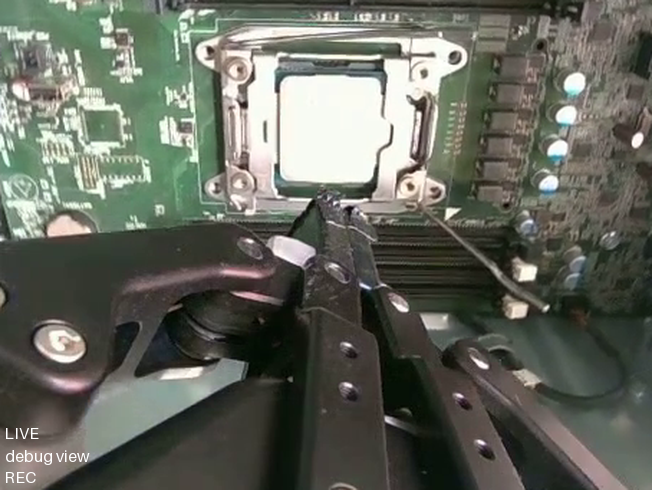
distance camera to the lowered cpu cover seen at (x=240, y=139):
228 mm.
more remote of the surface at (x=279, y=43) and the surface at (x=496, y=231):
The surface at (x=496, y=231).
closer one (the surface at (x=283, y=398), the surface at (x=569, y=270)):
The surface at (x=283, y=398).
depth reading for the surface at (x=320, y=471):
64 mm.
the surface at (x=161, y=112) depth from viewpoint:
228 mm.
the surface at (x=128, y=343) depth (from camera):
90 mm.
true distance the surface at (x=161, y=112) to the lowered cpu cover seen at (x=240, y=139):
34 mm.
